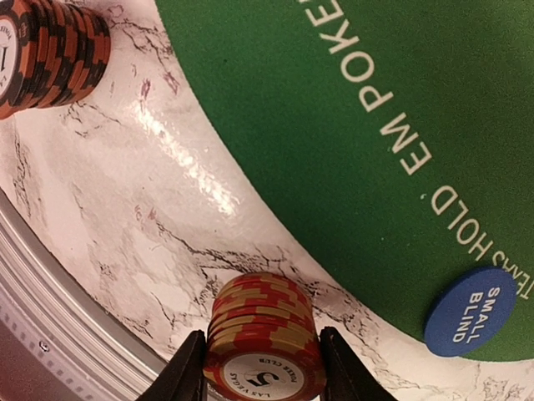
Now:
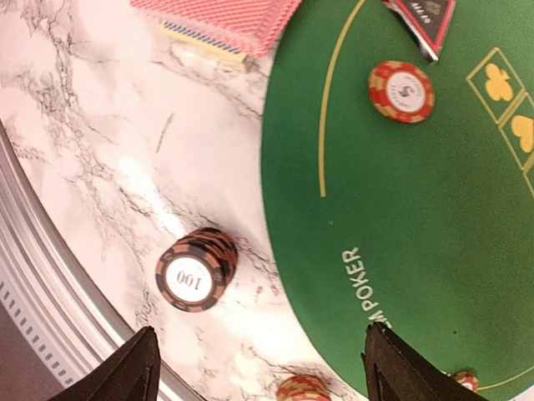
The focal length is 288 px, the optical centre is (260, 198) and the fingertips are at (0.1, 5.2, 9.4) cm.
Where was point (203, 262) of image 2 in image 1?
[8, 17]
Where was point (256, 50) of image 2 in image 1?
out of view
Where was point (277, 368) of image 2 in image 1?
[207, 259]
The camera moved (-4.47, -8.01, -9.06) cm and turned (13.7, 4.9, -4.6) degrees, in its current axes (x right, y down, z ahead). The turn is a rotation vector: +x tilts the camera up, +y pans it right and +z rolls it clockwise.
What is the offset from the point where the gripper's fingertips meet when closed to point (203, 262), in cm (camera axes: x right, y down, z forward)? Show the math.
In image 1: (8, 17)
Lens distortion: too large to triangulate
Estimated depth ~ 14.6 cm
Right of the camera = (x - centre x) * depth / focal length = (203 - 260) * 14.6 / 288 = -2.9 cm
Down from the camera = (y - centre y) * depth / focal length = (262 - 198) * 14.6 / 288 = 3.2 cm
Offset = (right, down, depth) - fingertips = (-2.9, 3.2, 14.6) - (0.1, 5.2, 9.4) = (-3.0, -2.0, 5.2) cm
Between the fingers? no
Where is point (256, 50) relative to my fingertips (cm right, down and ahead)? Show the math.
In image 1: out of view, so can't triangulate
Estimated depth ~ 15.2 cm
Right of the camera ~ -0.2 cm
Down from the camera ~ -8.6 cm
Offset = (right, down, depth) - fingertips = (-0.2, -8.6, 15.2) - (0.1, 5.2, 9.4) = (-0.3, -13.8, 5.8) cm
Between the fingers? no
